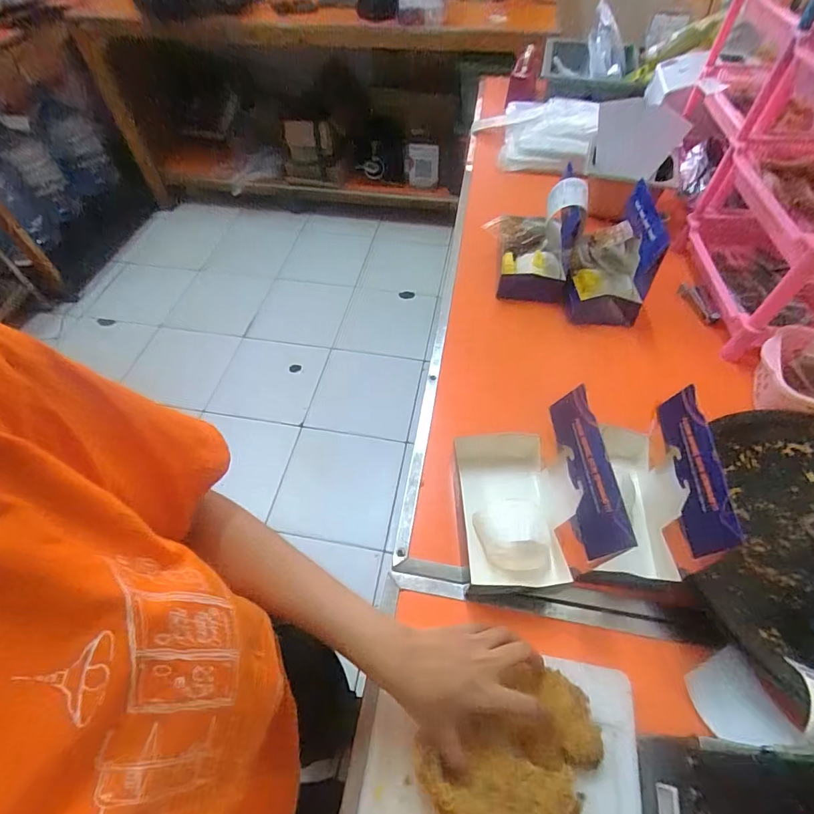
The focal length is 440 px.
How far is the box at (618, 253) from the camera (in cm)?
75.6
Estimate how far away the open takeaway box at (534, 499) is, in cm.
49.2
